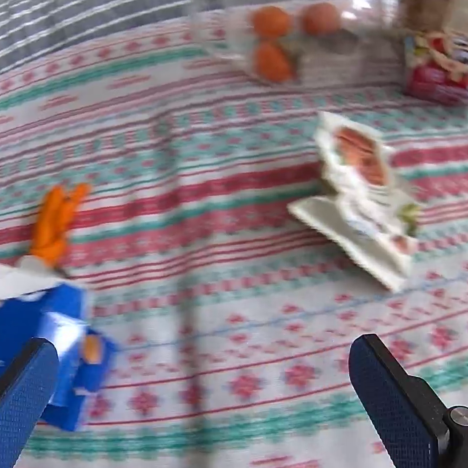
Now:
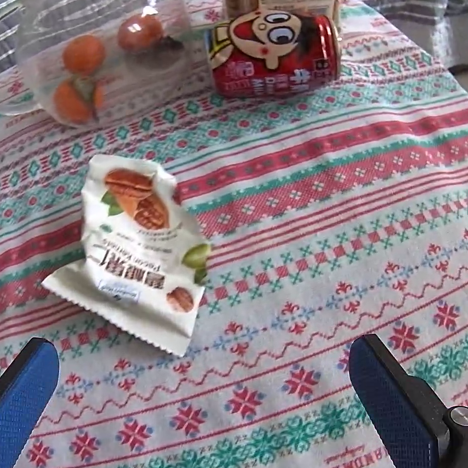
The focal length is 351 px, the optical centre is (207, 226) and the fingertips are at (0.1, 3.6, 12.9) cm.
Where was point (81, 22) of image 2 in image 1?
out of view
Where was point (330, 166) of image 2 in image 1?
out of view
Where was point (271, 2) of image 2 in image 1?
[452, 27]
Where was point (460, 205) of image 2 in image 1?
out of view
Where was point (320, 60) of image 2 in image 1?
out of view
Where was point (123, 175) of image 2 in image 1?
[352, 133]
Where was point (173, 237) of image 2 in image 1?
[391, 194]
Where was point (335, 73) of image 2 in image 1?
out of view
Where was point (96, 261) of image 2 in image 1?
[345, 198]
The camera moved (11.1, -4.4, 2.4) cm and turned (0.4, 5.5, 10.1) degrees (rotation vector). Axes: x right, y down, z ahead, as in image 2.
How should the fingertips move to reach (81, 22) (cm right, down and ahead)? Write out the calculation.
Same point in image 1: out of view, so can't triangulate
Estimated depth ≈ 19.1 cm
Right of the camera ≈ -8.2 cm
Down from the camera ≈ -13.3 cm
From the fingertips = (right, down, depth) − fingertips = (-8.2, -13.3, 19.1) − (0.1, 3.6, 12.9) = (-8.3, -16.9, 6.2) cm
If I closed now, would that point be between the fingertips? no
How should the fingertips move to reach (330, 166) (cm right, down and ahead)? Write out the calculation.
Same point in image 1: out of view, so can't triangulate
Estimated depth ≈ 20.0 cm
Right of the camera ≈ 7.4 cm
Down from the camera ≈ -3.6 cm
From the fingertips = (right, down, depth) − fingertips = (7.4, -3.6, 20.0) − (0.1, 3.6, 12.9) = (7.3, -7.2, 7.1) cm
If I closed now, would that point be between the fingertips? no
